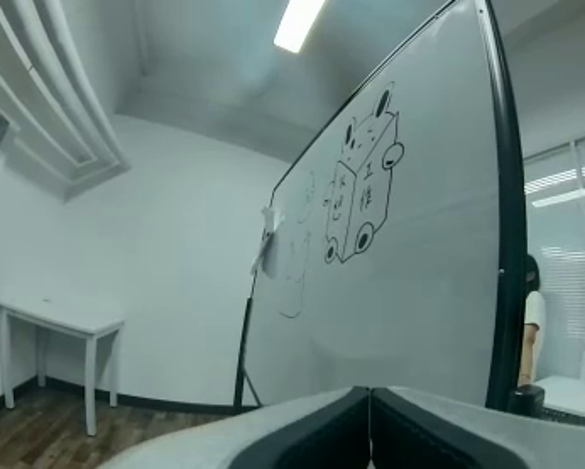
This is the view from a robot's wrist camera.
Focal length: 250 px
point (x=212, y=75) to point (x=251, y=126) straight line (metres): 0.78
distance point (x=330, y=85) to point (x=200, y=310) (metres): 2.68
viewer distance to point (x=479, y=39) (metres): 0.24
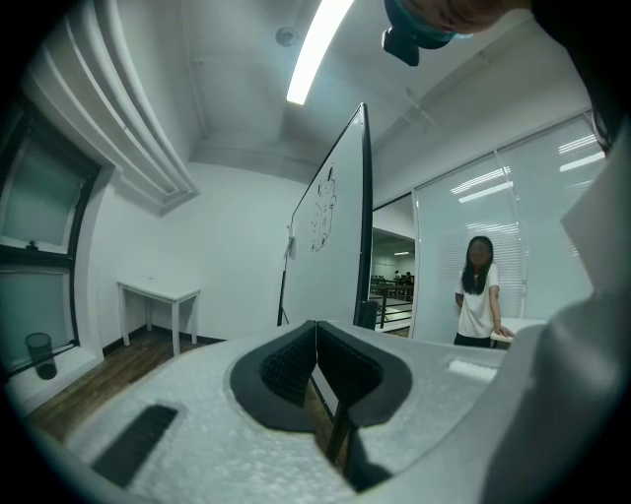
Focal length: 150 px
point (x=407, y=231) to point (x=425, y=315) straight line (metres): 2.34
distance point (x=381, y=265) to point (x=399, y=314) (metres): 1.48
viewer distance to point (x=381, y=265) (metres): 3.10
